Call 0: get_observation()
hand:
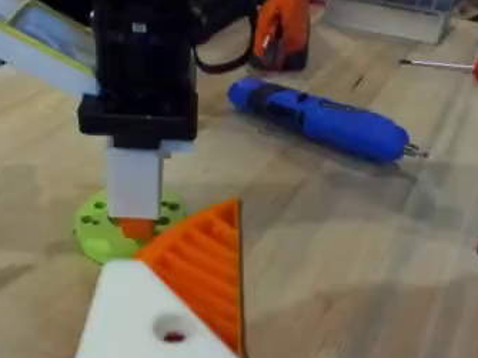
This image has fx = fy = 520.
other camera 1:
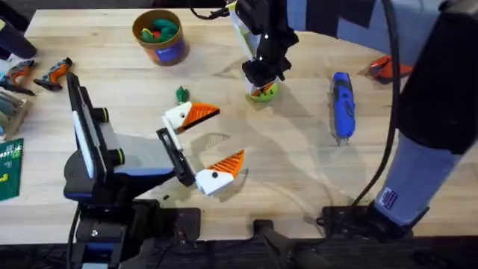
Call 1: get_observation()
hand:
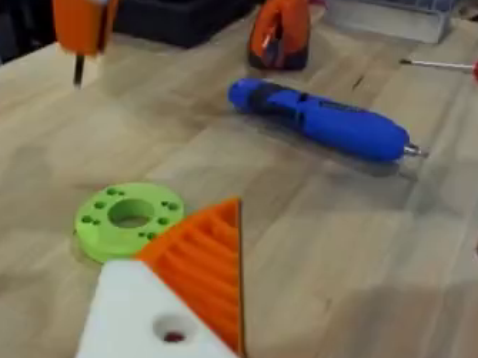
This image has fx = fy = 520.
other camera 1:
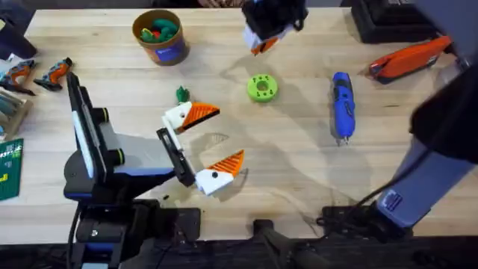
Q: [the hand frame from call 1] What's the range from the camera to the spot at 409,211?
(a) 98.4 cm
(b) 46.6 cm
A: (b)
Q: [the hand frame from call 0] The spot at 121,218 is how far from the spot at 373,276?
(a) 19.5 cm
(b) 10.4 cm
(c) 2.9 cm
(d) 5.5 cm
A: (a)
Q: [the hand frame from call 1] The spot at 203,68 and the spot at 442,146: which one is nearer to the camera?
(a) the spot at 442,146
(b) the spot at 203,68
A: (a)
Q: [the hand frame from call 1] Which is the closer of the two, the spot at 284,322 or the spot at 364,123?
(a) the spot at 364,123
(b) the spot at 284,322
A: (b)
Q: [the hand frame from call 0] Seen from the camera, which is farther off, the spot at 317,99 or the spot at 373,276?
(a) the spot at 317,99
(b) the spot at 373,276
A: (a)
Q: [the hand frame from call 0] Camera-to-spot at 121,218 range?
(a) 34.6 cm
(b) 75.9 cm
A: (a)
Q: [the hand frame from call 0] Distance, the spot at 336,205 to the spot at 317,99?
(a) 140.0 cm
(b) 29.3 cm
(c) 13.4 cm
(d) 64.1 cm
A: (c)
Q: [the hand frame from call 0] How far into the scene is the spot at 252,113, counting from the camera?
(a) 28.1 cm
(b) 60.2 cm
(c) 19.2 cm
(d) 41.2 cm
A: (b)
